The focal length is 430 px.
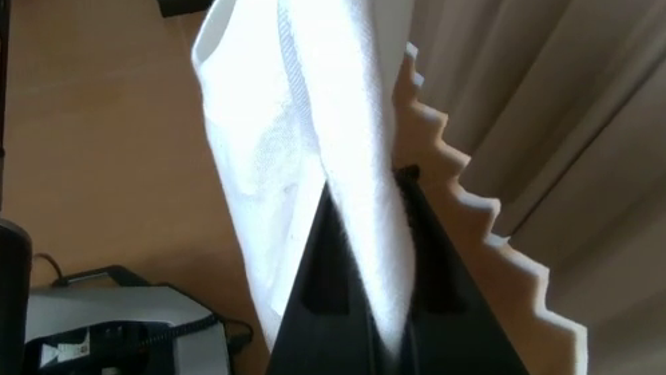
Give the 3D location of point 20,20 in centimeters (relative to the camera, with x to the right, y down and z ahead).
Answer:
(-118.9, -63.5, 163.2)

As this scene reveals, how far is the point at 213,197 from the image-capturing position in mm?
1282

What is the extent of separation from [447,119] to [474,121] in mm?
125

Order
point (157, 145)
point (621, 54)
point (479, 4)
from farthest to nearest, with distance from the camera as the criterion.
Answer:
1. point (157, 145)
2. point (479, 4)
3. point (621, 54)

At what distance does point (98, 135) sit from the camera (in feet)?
4.50

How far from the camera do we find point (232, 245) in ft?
3.98

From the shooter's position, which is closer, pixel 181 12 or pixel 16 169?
pixel 16 169

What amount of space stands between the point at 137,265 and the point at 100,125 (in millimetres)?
522

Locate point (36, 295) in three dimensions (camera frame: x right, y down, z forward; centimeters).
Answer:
(-61.2, 22.3, 87.5)

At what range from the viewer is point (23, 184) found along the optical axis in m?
1.27

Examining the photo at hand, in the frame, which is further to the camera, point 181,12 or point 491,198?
point 181,12

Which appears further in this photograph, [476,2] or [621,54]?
[476,2]

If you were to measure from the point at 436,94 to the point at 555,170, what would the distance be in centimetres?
49.6

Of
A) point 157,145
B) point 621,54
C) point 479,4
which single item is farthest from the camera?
point 157,145

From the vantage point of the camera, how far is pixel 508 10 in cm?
97.6

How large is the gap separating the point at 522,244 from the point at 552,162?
318 mm

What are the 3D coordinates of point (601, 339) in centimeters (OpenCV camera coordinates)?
(67.5, 38.2, 104.9)

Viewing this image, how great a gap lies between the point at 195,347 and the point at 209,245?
40.4 cm

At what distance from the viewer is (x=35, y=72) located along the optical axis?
149.5cm

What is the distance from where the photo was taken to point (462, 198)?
4.219 ft

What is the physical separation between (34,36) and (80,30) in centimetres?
16.5

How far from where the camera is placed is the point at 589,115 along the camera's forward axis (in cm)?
88.3

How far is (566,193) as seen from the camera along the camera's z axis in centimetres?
102.3
